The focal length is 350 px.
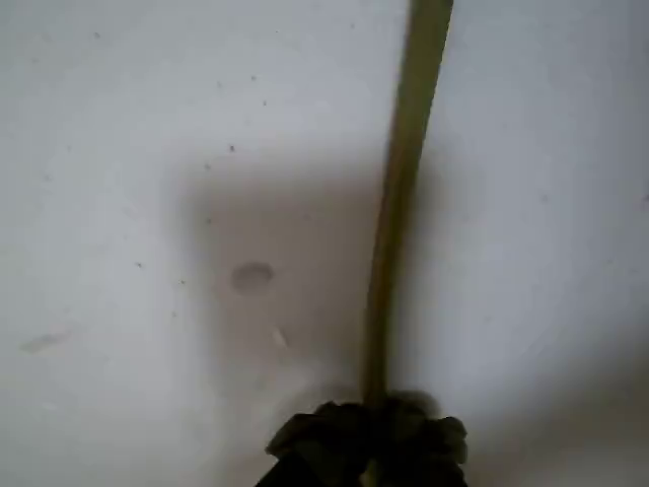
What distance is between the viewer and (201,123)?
0.286 feet

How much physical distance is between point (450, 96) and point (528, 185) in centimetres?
3.0

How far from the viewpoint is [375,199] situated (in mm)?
93

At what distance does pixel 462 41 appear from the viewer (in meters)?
0.073

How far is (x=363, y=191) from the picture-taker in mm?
92

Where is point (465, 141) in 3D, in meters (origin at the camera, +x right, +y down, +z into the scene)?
(0.040, -0.030, 0.083)

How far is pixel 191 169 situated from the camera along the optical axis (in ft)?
0.307

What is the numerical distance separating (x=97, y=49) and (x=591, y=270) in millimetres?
138

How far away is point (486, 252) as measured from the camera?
3.83 inches

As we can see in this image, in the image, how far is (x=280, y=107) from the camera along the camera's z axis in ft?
0.273

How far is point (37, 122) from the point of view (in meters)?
0.091

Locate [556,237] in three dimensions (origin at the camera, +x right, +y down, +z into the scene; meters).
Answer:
(0.069, -0.008, 0.093)

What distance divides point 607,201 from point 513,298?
3.4 centimetres

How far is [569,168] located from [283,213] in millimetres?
70

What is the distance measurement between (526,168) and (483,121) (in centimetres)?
1.7

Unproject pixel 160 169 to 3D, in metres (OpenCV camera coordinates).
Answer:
(-0.036, -0.026, 0.094)

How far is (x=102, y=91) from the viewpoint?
86 millimetres

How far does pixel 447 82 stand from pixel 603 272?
0.069 meters
